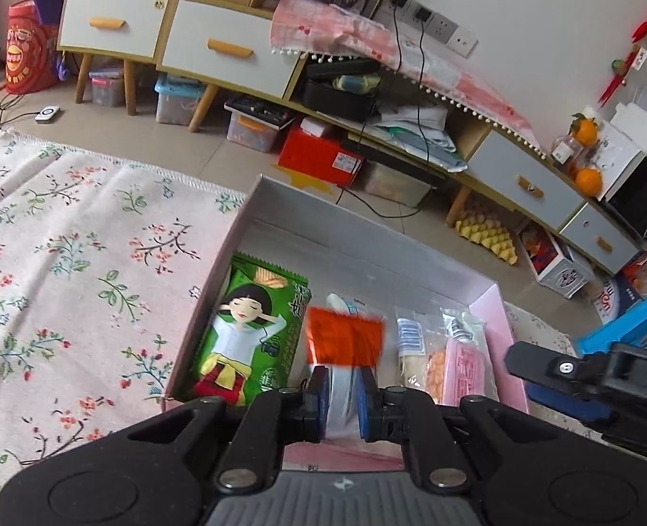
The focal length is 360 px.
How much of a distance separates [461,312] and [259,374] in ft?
0.738

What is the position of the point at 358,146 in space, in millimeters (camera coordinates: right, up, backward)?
(96, 328, -964)

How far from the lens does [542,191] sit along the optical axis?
0.986 meters

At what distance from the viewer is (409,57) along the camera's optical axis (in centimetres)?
79.5

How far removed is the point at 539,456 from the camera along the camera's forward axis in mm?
55

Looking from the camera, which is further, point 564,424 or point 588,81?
point 588,81

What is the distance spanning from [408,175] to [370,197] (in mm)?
136

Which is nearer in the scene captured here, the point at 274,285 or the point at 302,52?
the point at 274,285

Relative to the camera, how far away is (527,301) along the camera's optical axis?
1.091m

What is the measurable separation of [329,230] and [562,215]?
1.121m

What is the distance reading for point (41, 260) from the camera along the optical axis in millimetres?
196

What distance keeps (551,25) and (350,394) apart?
1.359 meters

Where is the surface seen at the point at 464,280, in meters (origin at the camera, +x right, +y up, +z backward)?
(0.141, -0.016, -0.336)

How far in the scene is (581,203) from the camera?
0.992m

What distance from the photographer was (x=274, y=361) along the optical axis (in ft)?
0.579

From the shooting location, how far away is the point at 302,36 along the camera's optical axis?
0.741 m

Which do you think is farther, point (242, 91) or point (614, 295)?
point (614, 295)
